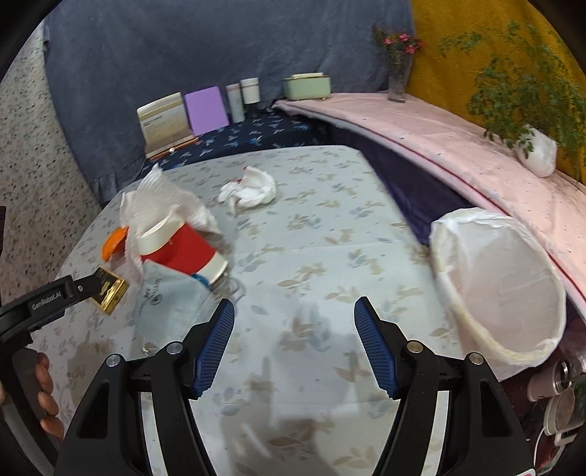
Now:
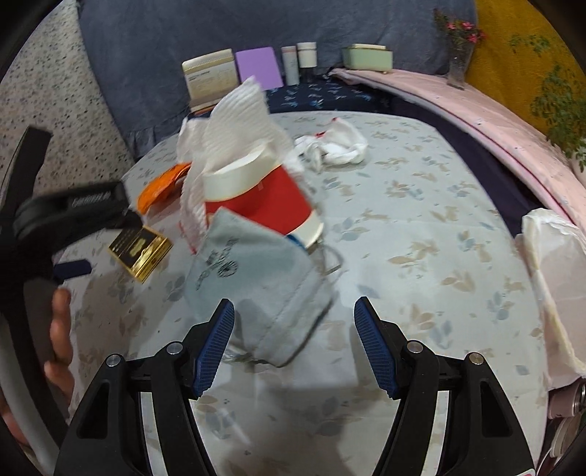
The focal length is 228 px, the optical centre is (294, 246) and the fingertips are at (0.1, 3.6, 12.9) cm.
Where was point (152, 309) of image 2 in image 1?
[117, 333]
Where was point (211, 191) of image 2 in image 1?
[141, 248]
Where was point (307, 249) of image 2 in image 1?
[212, 282]
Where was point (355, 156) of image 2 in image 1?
[262, 198]
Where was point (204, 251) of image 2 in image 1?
[142, 288]
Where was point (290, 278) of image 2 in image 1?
[194, 303]
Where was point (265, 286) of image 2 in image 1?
[177, 309]
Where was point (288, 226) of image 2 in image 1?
[193, 268]
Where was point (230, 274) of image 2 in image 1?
[158, 303]
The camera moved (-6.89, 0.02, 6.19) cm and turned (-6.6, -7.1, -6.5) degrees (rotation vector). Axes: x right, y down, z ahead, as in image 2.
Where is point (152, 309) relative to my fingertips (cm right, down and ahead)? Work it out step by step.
In image 1: (117, 333)
Lens distortion: too large to triangulate
Depth by eye ≈ 17.1 cm
Right of the camera ≈ -12.9 cm
Down from the camera ≈ 5.7 cm
Offset = (right, down, depth) - fingertips = (-12.9, 5.7, 17.1) - (0.1, 3.6, 12.9) = (-13.0, 2.1, 4.2) cm
Would closing now pinch that exact spot? no
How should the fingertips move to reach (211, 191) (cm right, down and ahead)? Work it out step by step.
In image 1: (141, 248)
Lens distortion: too large to triangulate
Depth by eye ≈ 13.7 cm
Right of the camera ≈ -5.4 cm
Down from the camera ≈ -3.6 cm
Offset = (right, down, depth) - fingertips = (-5.4, -3.6, 13.7) - (0.1, 3.6, 12.9) = (-5.5, -7.2, 0.8) cm
Would closing now pinch that exact spot? no
